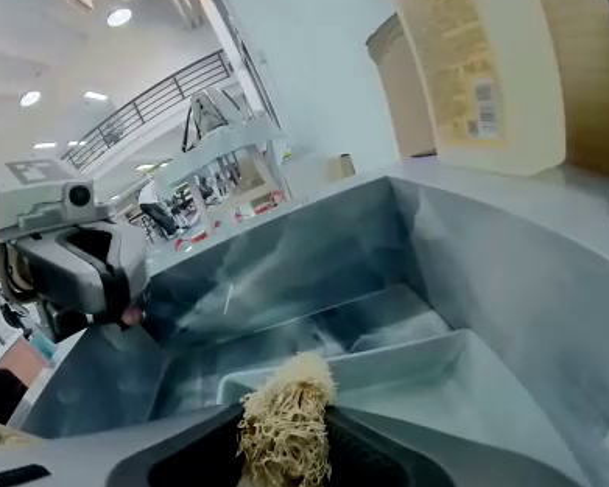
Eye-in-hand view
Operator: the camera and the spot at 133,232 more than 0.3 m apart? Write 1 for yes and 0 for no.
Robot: 0
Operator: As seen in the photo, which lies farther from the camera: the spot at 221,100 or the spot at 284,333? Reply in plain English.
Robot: The spot at 221,100 is farther.
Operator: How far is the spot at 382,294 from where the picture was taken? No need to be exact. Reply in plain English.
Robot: The spot at 382,294 sits about 0.28 m away.
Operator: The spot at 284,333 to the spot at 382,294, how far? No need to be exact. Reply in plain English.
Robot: Close to 0.13 m.
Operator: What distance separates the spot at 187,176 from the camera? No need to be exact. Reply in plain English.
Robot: It's 1.11 m away.
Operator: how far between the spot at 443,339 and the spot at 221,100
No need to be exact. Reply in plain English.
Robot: About 1.72 m apart.
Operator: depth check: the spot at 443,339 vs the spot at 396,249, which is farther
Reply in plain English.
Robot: The spot at 396,249 is farther.
